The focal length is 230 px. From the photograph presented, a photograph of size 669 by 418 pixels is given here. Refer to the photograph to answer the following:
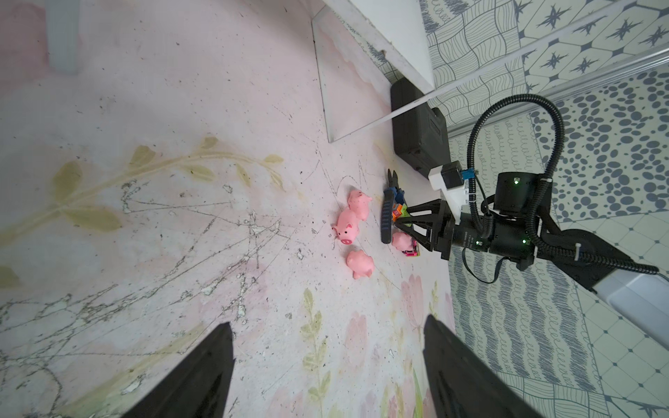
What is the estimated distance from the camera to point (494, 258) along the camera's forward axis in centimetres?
68.9

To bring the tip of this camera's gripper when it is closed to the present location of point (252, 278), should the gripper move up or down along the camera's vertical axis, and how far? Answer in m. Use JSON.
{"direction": "down", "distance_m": 0.021}

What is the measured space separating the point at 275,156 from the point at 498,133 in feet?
2.587

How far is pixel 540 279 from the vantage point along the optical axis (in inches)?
24.15

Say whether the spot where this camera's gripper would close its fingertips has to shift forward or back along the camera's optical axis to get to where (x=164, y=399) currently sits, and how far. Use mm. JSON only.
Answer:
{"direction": "back", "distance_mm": 34}

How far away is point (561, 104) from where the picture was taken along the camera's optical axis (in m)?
0.665

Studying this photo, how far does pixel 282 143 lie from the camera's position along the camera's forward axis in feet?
0.981

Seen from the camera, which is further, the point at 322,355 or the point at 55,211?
the point at 322,355

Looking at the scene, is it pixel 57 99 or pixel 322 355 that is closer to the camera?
pixel 57 99

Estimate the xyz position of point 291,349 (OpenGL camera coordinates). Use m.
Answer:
(-0.042, -0.150, -0.257)

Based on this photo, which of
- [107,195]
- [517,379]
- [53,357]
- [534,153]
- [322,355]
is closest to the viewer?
[53,357]

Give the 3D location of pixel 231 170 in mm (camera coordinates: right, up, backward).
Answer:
(-101, 32, -242)

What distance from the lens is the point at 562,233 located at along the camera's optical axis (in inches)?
12.91

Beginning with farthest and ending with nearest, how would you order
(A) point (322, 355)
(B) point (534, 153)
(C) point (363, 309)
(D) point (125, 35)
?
(B) point (534, 153) > (C) point (363, 309) > (A) point (322, 355) > (D) point (125, 35)

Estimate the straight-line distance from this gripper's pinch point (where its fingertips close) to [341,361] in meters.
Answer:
0.258

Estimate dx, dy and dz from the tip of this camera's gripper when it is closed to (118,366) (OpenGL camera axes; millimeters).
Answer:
(-142, -52, -62)

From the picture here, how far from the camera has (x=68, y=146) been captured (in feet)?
0.518

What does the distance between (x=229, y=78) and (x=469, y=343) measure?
85.3 centimetres

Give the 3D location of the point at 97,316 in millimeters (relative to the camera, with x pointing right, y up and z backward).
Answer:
(-153, -70, -155)

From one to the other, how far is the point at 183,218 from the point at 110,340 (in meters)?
0.089

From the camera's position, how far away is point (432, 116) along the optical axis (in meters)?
0.607

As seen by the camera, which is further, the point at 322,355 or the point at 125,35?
the point at 322,355

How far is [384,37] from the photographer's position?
7.01 inches

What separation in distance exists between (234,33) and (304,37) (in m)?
0.135

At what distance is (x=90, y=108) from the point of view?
0.170 meters

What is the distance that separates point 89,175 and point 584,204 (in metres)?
0.910

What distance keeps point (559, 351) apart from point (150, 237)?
849mm
